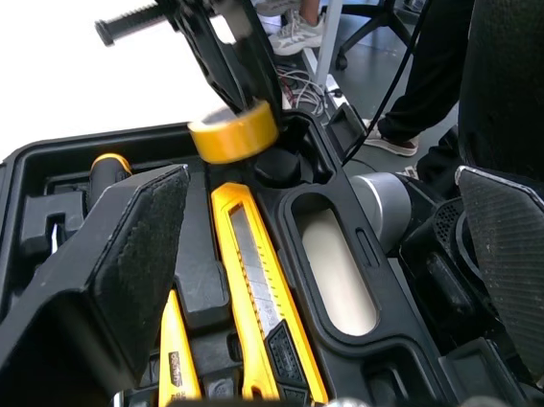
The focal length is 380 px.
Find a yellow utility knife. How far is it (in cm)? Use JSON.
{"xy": [280, 370], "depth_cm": 17.5}
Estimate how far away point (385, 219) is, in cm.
39.5
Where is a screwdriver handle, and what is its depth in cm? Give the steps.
Location: (142, 18)
Edges: (99, 34), (164, 15)
Span in the image = √((164 - 99)² + (34 - 15)²) = 68 px
True span ≈ 4.1 cm
Depth = focal length · true span / span in the image = 380 · 4.1 / 68 = 22.9 cm
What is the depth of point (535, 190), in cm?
7.3
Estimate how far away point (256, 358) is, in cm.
17.5
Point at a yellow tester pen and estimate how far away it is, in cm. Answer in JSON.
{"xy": [178, 384], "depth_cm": 16.7}
